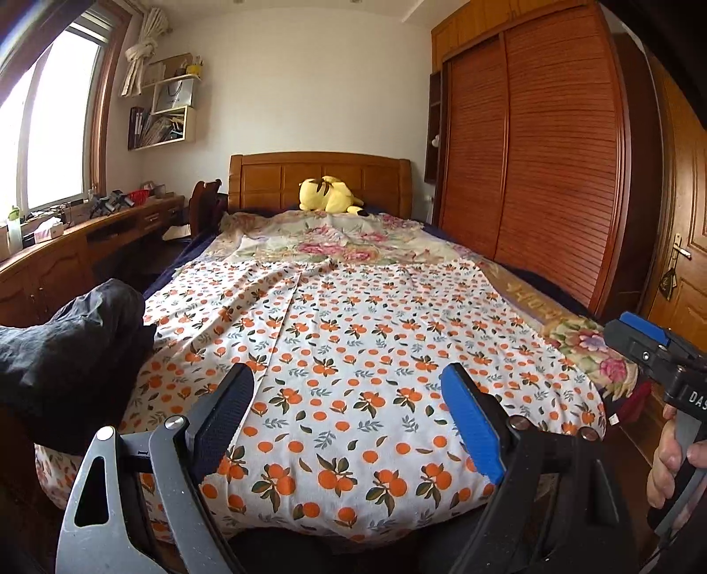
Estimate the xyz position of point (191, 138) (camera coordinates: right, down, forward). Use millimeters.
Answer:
(-1160, -1188, 1536)

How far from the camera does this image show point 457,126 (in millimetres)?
1430

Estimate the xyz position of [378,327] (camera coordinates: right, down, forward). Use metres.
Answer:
(0.076, 0.071, 0.641)

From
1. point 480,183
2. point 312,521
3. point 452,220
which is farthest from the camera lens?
point 452,220

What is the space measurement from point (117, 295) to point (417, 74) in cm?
249.7

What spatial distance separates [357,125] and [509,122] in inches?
48.40

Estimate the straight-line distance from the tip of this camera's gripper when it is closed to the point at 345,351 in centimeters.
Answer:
41.7

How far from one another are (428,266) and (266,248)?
2.372ft

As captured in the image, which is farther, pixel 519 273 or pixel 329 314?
pixel 519 273

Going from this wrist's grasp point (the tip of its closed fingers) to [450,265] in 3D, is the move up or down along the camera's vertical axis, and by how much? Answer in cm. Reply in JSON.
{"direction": "up", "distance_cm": 16.5}

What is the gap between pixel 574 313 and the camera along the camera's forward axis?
0.649 metres

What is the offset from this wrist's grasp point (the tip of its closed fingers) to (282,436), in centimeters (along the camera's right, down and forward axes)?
(-8.6, 15.2, 19.6)

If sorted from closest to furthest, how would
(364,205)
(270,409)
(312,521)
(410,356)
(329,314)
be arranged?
1. (312,521)
2. (270,409)
3. (410,356)
4. (329,314)
5. (364,205)

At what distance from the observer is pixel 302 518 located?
23.2 centimetres

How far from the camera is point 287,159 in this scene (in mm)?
1803

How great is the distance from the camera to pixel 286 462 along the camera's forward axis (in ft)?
0.949

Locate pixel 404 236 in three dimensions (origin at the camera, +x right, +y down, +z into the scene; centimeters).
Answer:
(33.0, -34.7, 148.9)

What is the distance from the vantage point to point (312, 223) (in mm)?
1620

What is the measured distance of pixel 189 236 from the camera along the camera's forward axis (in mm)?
1430

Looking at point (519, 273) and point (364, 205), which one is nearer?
point (519, 273)

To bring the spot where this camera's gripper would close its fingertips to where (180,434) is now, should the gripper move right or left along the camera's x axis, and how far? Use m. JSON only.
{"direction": "left", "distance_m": 0.053}

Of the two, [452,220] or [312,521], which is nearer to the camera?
[312,521]

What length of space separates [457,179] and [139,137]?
2.307 meters

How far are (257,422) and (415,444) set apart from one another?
223 millimetres

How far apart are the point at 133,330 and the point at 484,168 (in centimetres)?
163.3

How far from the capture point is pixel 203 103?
4.937ft

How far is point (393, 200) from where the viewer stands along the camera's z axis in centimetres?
201.7
